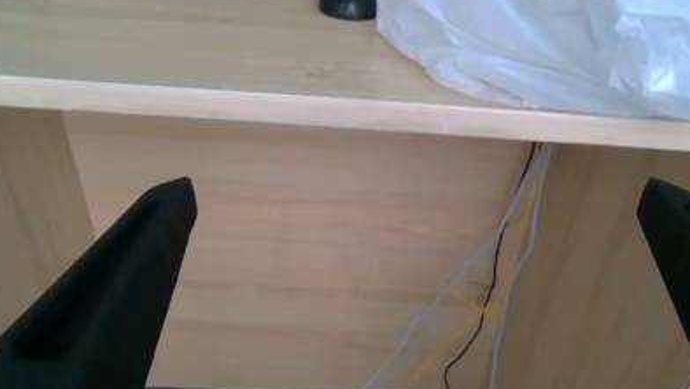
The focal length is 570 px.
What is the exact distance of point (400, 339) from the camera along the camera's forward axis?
1038 millimetres

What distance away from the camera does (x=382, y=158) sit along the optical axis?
0.82 meters

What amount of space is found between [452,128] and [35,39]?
0.867 ft

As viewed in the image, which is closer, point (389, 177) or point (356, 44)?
point (356, 44)

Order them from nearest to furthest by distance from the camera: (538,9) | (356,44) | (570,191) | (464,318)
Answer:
(538,9)
(356,44)
(570,191)
(464,318)

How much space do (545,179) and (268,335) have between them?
1.877 ft

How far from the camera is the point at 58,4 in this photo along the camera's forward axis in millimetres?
418

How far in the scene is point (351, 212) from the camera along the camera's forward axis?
2.875 feet

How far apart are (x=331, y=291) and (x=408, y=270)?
14.0 centimetres

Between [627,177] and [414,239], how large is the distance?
0.38m

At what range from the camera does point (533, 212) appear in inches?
32.37

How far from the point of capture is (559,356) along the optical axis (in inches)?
28.69

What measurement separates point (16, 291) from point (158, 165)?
248 millimetres

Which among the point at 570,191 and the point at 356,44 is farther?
the point at 570,191

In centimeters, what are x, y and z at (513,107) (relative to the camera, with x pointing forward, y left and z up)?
(31.9, -9.5, 4.9)

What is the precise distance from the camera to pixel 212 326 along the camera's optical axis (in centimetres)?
104.7

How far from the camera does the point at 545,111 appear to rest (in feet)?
1.04

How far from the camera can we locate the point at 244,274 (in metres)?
0.97

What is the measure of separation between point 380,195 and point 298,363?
1.404 ft

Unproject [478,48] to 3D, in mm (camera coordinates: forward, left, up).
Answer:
(319, -75, 82)

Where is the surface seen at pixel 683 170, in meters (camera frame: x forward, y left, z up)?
(0.486, -0.298, 0.021)

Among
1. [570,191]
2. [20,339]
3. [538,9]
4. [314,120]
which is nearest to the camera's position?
[20,339]

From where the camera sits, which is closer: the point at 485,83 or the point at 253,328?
the point at 485,83
